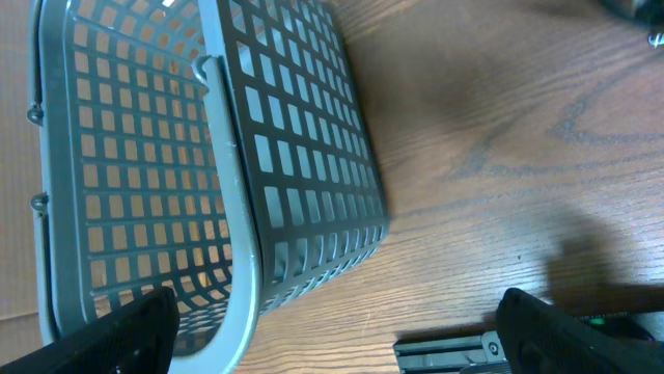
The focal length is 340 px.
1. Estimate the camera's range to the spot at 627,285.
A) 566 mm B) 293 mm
B) 293 mm
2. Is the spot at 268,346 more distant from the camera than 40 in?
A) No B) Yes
A) No
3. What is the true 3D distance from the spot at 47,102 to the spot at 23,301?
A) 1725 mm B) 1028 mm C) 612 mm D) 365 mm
D) 365 mm
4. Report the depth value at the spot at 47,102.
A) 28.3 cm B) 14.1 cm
A) 28.3 cm
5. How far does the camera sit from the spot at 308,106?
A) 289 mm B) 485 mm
A) 289 mm
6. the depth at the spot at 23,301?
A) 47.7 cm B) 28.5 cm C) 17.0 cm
A) 47.7 cm
